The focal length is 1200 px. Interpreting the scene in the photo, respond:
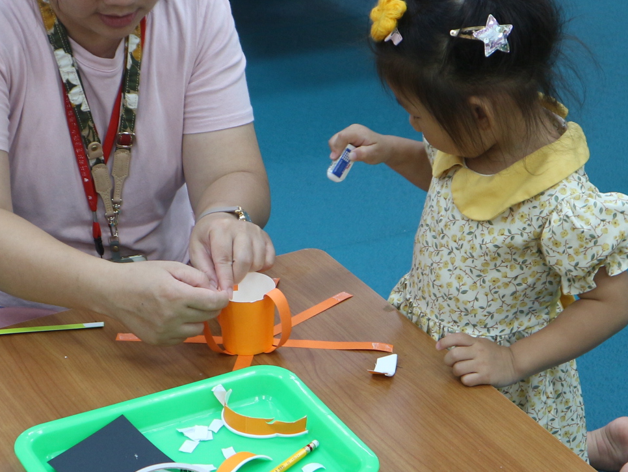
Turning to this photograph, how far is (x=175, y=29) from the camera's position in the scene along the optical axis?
177 cm

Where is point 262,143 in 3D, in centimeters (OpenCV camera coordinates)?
(-14, -26, 333)

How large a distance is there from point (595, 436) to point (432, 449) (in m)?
0.88

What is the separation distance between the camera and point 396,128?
11.1ft

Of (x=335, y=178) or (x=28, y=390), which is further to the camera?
(x=335, y=178)

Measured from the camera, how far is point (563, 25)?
65.7 inches

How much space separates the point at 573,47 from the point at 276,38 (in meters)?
0.94

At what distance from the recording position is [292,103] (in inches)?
139

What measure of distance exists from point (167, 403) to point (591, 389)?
124 cm

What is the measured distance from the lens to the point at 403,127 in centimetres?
341

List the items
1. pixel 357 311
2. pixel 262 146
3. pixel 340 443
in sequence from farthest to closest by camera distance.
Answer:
pixel 262 146 > pixel 357 311 > pixel 340 443

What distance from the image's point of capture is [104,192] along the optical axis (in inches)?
70.2

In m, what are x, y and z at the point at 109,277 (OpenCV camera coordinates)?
(-0.25, 0.05, 1.47)

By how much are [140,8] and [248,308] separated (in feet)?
1.48

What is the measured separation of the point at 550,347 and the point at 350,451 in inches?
16.0

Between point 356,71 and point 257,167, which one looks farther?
point 356,71

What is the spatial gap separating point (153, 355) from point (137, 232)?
1.33 feet

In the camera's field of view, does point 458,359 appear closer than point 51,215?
Yes

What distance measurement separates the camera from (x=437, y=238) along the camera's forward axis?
5.93 feet

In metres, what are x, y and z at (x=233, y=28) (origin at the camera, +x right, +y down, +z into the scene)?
(-0.12, -0.31, 1.81)

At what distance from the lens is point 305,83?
3.63 m

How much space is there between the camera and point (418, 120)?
5.49 ft

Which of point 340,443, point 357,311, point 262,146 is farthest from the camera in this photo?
point 262,146
